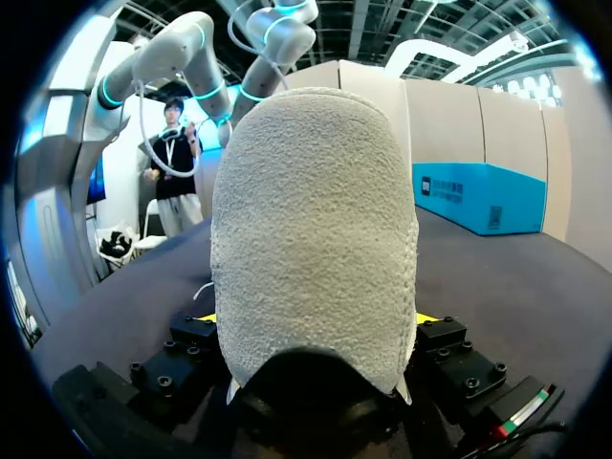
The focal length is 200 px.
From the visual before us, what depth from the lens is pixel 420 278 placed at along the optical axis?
0.630 feet

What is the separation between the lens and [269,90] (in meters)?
0.421

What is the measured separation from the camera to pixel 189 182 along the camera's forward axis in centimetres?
126.2

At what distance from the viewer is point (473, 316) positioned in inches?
4.80

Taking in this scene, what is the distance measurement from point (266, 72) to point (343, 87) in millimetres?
1282

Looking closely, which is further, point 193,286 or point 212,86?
point 212,86

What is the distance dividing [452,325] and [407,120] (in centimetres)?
207.3

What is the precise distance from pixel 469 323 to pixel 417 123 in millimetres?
2022

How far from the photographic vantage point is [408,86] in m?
1.448

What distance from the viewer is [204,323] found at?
7.6 cm

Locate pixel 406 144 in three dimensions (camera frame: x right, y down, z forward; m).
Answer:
(0.832, -0.861, 1.647)

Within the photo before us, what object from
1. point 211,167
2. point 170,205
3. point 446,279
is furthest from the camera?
point 211,167

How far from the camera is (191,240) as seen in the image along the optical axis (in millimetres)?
335

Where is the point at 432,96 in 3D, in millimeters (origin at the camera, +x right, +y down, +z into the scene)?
(1094, -1345, 1365)

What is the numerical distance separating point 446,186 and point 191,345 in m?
0.538

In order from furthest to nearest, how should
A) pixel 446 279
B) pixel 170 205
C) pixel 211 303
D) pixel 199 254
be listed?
pixel 170 205 → pixel 199 254 → pixel 446 279 → pixel 211 303

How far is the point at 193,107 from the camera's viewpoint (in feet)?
4.830

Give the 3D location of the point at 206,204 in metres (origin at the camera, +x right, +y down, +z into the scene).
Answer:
(-1.207, -0.334, 1.890)

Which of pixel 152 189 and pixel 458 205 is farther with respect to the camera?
pixel 152 189

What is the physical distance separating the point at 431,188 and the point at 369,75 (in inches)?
60.84

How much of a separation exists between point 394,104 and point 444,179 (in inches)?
61.72

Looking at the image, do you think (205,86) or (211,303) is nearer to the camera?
(211,303)

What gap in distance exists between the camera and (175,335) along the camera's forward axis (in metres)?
0.063
